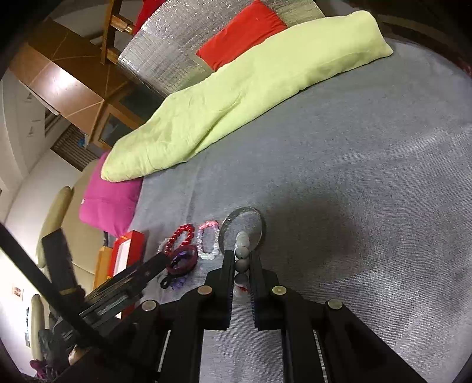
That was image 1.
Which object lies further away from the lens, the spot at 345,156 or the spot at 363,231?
the spot at 345,156
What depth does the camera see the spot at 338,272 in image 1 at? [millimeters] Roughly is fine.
117 millimetres
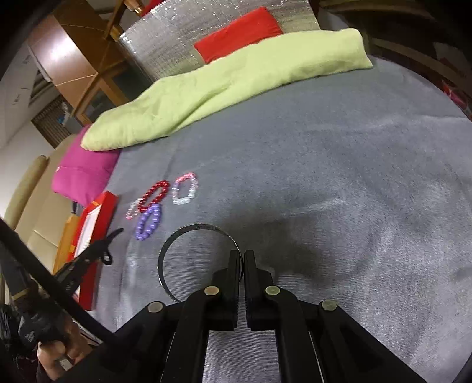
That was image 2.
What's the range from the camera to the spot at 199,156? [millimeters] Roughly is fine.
280 millimetres
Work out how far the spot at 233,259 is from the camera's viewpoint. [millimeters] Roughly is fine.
108 millimetres
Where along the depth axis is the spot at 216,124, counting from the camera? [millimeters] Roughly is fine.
323 millimetres
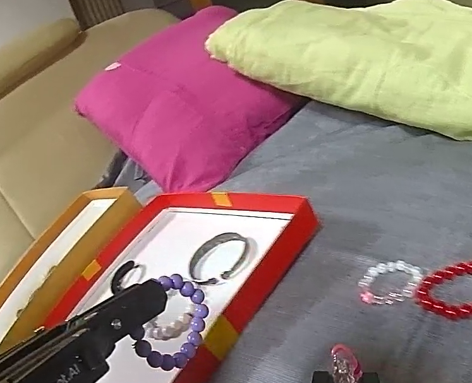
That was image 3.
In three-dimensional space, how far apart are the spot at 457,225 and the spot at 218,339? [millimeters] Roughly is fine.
210 millimetres
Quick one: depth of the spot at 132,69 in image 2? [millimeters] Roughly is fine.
693 millimetres
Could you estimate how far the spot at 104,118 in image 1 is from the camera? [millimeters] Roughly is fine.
726 millimetres
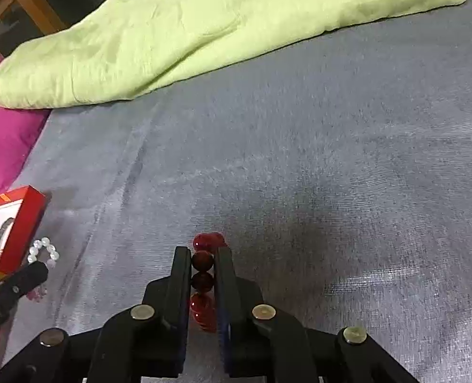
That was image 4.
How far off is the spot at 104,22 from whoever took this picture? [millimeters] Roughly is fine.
521 millimetres
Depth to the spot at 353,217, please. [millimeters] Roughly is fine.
180 millimetres
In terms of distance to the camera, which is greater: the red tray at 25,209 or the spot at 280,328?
the red tray at 25,209
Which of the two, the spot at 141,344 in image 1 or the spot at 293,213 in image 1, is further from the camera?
the spot at 293,213 in image 1
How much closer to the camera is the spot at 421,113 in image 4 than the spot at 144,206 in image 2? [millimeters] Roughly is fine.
78 millimetres
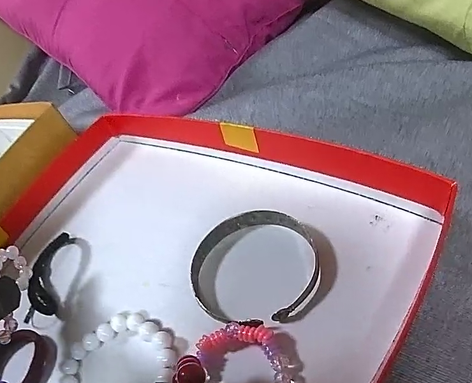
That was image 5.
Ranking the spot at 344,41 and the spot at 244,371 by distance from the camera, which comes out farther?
the spot at 344,41
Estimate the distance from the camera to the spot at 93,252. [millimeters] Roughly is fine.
231 millimetres
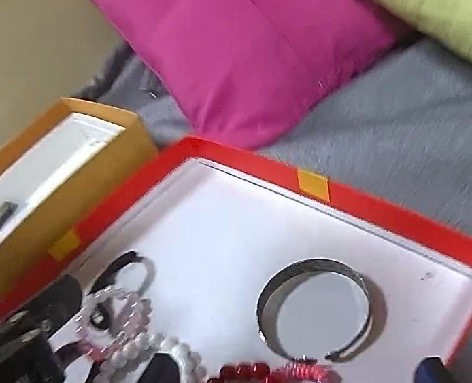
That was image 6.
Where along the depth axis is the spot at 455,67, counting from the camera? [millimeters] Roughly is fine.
361 millimetres
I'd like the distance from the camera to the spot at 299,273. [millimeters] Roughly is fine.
237 millimetres
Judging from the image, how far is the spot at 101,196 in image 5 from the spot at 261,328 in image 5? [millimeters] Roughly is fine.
167 millimetres
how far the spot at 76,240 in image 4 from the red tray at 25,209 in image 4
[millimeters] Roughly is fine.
109 millimetres
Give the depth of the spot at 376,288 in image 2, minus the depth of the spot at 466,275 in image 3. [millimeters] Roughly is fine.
-146 millimetres
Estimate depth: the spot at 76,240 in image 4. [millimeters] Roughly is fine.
286 millimetres
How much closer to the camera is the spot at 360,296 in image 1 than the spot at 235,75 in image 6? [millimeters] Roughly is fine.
270 millimetres
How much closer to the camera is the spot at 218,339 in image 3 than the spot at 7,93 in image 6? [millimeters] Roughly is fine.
210 millimetres
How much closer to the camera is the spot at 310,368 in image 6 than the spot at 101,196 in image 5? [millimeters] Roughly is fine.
86 millimetres
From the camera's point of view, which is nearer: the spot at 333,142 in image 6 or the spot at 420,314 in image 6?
the spot at 420,314 in image 6
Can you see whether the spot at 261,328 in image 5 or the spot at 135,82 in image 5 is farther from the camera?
the spot at 135,82 in image 5
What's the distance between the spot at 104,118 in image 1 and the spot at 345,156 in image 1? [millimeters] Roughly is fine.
1139 millimetres
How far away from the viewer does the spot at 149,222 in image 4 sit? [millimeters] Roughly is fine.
253 millimetres
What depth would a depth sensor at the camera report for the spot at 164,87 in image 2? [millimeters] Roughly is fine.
467 millimetres
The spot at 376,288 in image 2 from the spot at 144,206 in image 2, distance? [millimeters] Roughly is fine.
327 millimetres
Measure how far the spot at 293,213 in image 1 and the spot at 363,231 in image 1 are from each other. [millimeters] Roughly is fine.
70 millimetres
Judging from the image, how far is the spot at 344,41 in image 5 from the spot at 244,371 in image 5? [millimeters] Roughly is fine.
313 millimetres
